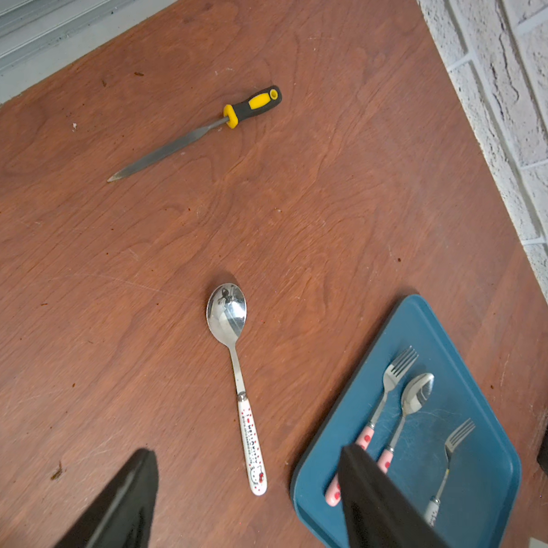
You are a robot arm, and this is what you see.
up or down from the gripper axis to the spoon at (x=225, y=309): Down.
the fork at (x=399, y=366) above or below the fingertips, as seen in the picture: Above.
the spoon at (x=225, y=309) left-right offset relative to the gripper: 2.2 cm to the left.
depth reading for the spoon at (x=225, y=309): 25.8 cm.
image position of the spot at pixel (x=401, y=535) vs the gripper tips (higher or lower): Lower.
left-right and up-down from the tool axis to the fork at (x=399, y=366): 17.7 cm to the right and 16.5 cm down.
